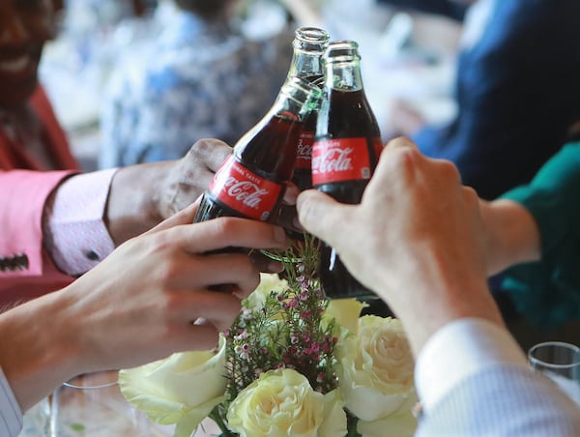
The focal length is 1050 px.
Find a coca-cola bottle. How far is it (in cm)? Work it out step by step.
Location: (343, 153)
Opposite edges: (339, 298), (345, 41)
Size in pixels = √((345 − 339)² + (298 − 41)²) = 257 px
True size ≈ 19.0 cm
Depth = focal length × true size ÷ size in pixels = 1050 × 19.0 ÷ 257 = 77.6 cm
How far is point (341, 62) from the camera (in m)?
0.790
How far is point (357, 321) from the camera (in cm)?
82.2
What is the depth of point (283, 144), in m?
0.786
